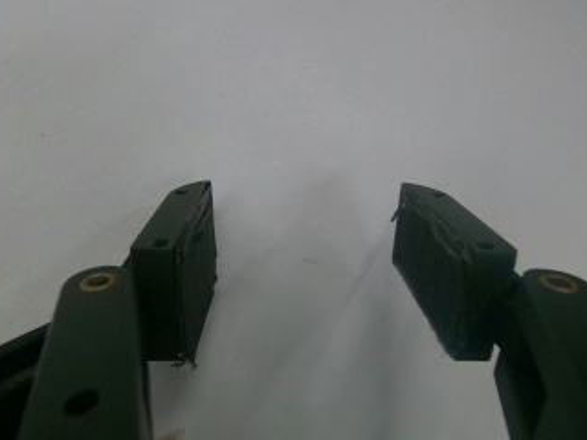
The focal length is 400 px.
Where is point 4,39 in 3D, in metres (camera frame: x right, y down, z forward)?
(-0.086, -0.054, 0.115)

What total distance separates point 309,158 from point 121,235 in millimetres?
60

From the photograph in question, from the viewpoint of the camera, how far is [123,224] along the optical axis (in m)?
0.108

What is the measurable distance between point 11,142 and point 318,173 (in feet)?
0.290

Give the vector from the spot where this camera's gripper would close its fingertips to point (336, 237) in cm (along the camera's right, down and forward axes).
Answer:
(1.2, 1.0, 1.3)

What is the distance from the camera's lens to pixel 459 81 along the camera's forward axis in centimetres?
14.9

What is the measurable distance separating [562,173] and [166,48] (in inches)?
5.76

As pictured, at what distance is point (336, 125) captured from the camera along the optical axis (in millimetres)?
132

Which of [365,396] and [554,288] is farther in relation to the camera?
[365,396]

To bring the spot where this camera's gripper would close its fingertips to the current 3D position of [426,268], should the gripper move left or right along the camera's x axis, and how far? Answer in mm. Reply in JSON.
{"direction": "right", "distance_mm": 28}

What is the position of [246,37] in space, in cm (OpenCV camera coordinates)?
(-1.6, -6.2, 13.3)

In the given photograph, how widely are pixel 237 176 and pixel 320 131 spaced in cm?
3.2

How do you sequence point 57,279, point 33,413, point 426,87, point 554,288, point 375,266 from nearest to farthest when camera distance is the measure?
1. point 33,413
2. point 554,288
3. point 57,279
4. point 375,266
5. point 426,87

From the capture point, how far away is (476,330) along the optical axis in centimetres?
7.5

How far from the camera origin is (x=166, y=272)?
0.070m

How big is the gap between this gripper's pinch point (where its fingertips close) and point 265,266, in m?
0.021

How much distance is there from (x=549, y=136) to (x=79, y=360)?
0.167 metres

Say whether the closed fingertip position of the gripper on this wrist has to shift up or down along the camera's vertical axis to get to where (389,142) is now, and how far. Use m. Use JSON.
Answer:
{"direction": "up", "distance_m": 0.022}

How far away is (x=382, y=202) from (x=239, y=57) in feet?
0.219

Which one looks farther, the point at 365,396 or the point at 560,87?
the point at 560,87

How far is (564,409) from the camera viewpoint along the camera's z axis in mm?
51

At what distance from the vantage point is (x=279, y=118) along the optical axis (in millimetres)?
128

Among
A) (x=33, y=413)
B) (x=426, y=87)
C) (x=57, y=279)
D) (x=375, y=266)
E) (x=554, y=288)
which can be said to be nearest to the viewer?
(x=33, y=413)

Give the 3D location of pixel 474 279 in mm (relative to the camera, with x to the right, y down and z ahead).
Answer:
(32, 11, 72)

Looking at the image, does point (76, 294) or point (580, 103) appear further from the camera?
point (580, 103)

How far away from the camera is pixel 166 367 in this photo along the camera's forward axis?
0.101 metres

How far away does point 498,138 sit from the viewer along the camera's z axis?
0.479 feet
